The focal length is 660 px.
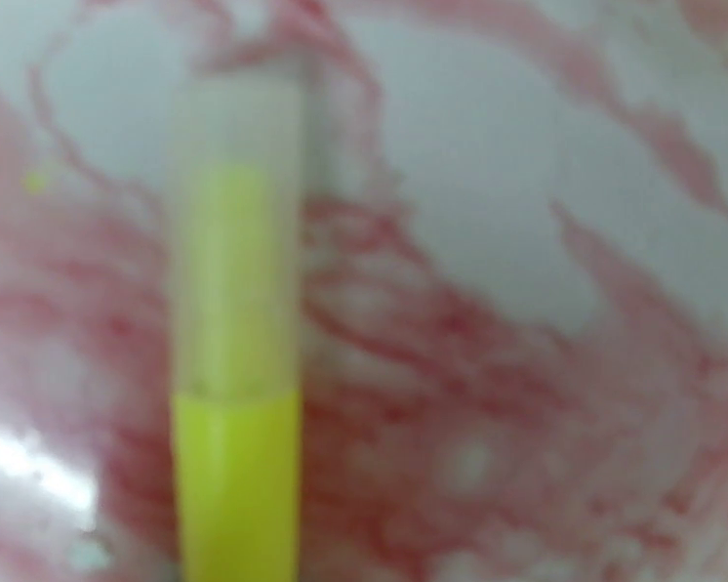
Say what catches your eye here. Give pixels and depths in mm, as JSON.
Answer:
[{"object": "bright yellow felt-tip pen", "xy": [235, 508], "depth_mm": 72}]

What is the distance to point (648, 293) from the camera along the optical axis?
0.09 metres

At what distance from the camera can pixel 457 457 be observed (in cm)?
9.0

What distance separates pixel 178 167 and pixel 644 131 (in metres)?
0.07

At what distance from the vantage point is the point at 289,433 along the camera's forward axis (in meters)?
0.07

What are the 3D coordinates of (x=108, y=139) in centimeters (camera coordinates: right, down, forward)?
(-3.1, -1.9, 7.6)

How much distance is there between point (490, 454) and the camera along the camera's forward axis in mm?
90

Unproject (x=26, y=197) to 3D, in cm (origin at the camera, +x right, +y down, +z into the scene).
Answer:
(-4.3, -1.2, 7.5)

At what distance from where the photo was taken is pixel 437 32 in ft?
0.26

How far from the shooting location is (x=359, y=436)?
87mm

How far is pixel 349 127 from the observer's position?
8.0cm

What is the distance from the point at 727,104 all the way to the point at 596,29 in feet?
0.09

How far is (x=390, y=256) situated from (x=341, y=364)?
0.050 feet

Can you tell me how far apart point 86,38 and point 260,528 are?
0.213ft

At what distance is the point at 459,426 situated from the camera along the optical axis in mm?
89
